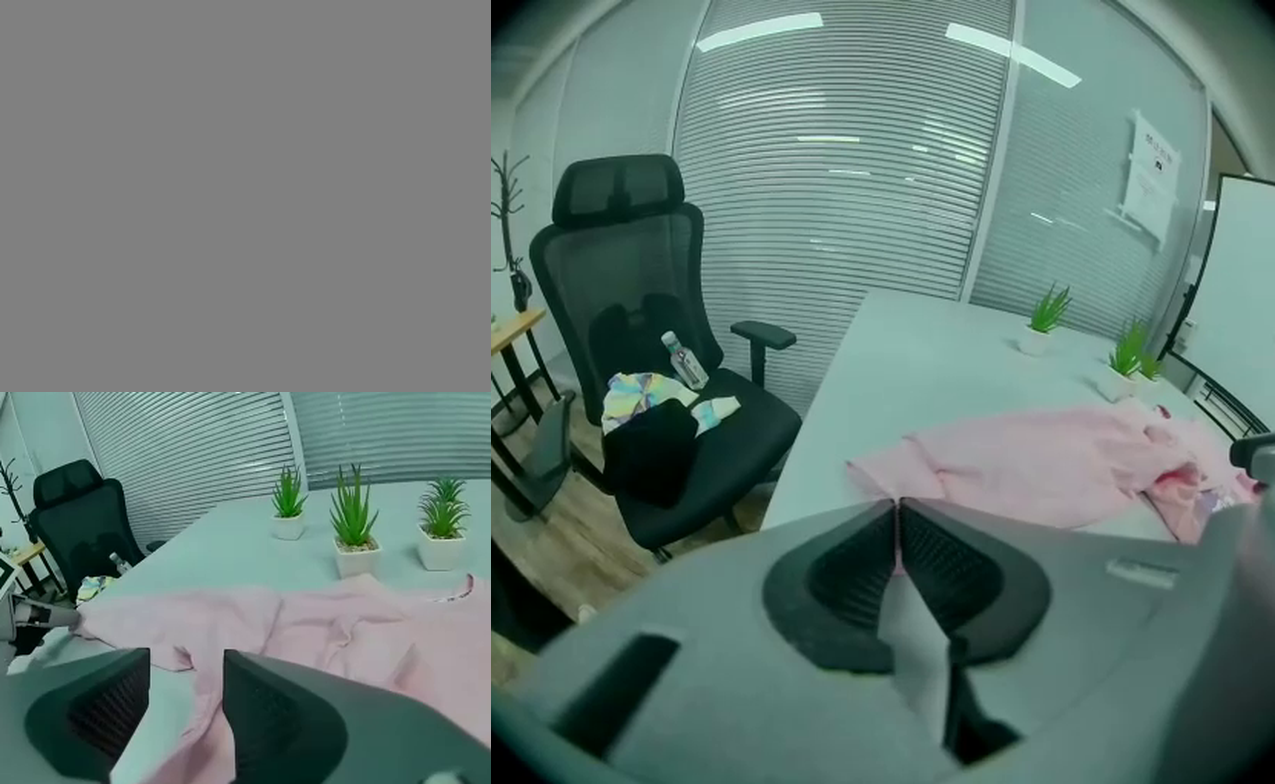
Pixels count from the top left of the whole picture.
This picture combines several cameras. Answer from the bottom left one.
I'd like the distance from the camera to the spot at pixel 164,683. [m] 0.192 m.
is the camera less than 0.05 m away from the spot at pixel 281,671 No.
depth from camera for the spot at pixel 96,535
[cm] 86.9 cm.
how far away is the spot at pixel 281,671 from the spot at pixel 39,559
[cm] 294.9 cm.
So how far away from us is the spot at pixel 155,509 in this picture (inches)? 38.5 in.
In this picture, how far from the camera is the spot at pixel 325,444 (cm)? 60.1 cm.
